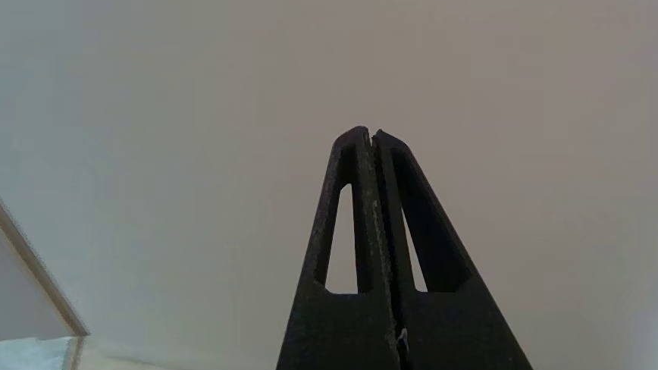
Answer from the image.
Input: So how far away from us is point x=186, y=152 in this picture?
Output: 51.8 cm
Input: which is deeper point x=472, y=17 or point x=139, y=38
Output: Point x=139, y=38
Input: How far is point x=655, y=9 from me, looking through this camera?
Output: 33.1 cm
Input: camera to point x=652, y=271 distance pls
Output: 51.3 cm
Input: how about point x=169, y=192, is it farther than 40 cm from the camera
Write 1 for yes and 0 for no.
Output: 1
